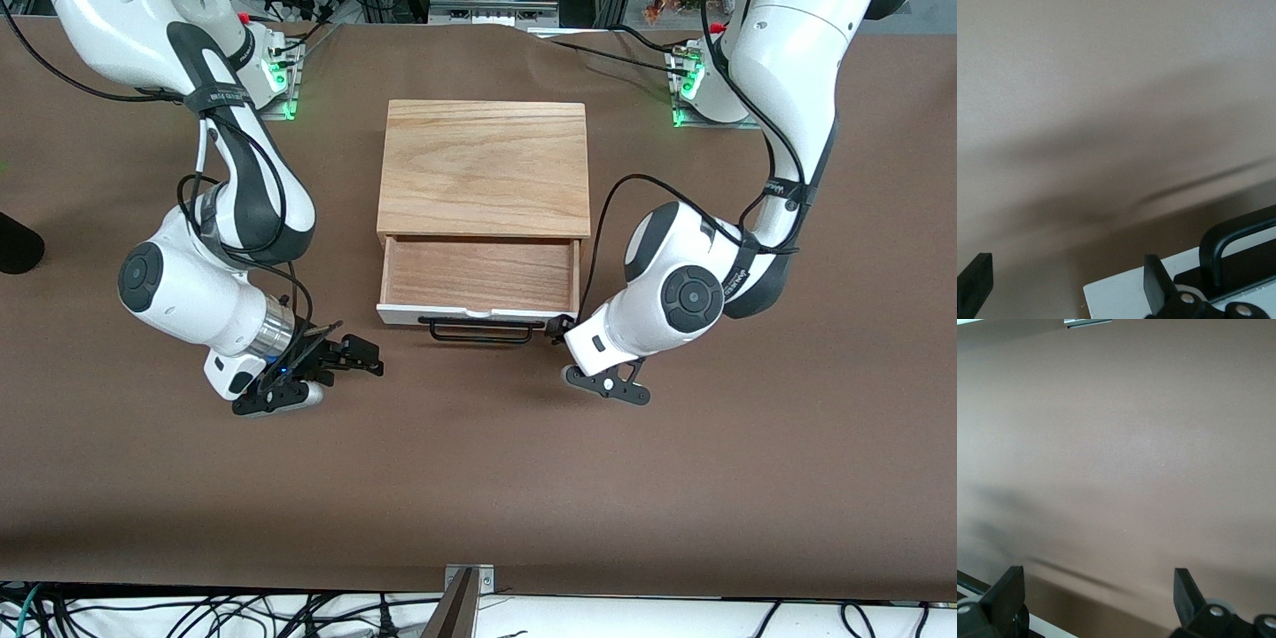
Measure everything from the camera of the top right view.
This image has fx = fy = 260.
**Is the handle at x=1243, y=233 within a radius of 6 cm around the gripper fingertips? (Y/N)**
N.

